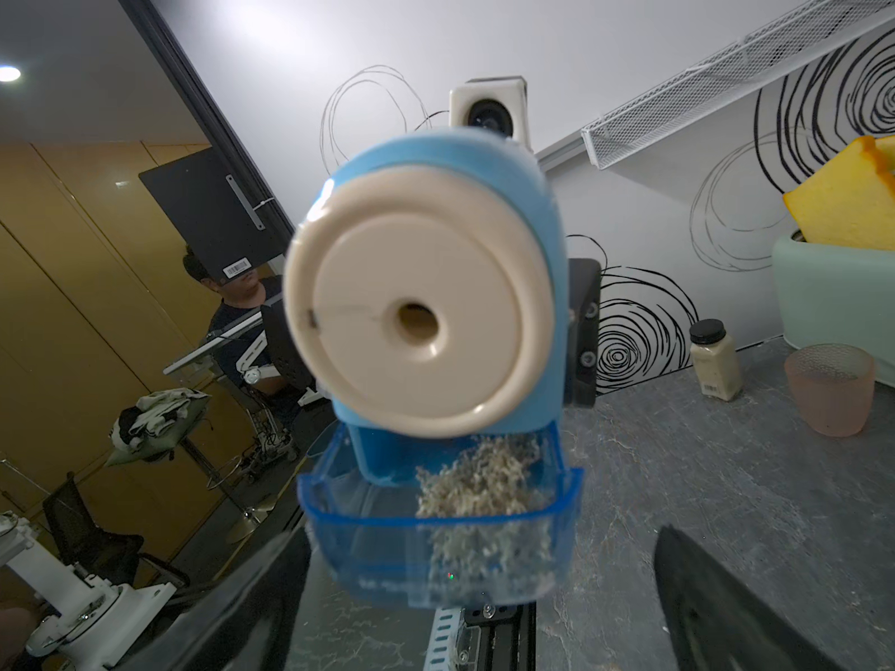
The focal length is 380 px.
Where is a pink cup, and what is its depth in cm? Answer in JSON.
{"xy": [830, 371], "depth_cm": 41.6}
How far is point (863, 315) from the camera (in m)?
0.418
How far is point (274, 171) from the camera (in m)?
0.663
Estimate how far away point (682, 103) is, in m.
0.497
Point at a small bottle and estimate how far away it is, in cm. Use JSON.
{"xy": [714, 357], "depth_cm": 50.9}
